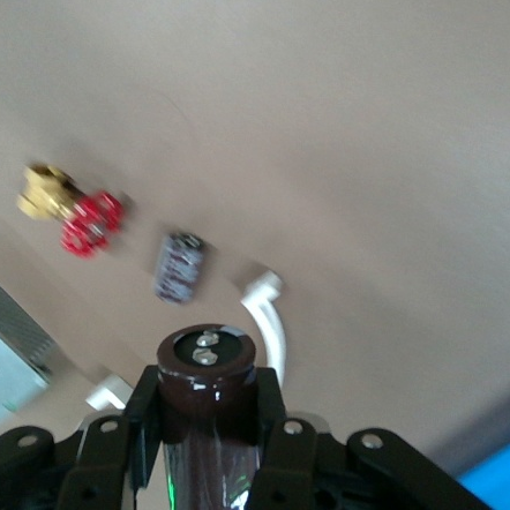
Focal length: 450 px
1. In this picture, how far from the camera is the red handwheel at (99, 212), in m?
0.307m
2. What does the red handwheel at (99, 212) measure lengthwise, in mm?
48mm
